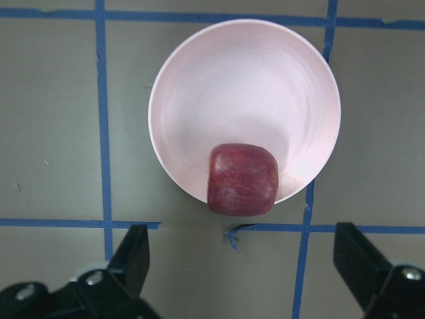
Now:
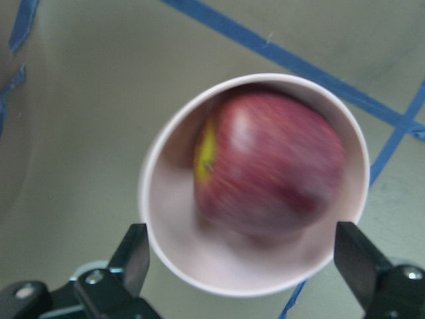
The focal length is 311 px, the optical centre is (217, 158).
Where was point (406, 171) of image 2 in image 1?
out of view
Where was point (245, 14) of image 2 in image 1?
out of view
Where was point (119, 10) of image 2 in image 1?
[367, 39]
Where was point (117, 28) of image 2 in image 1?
[368, 49]
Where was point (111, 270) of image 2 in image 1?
on the gripper
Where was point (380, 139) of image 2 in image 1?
out of view
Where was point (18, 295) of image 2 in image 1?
on the gripper
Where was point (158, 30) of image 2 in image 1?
[389, 40]
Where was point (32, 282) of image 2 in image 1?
on the gripper
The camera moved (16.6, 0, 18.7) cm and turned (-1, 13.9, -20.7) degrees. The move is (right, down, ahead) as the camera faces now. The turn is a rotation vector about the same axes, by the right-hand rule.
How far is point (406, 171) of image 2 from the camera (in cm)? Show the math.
Match in image 1: out of view, so can't triangulate
Depth by eye ≈ 23.1 cm
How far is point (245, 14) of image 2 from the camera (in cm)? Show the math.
Match in image 1: out of view, so can't triangulate
Depth by eye ≈ 18.1 cm
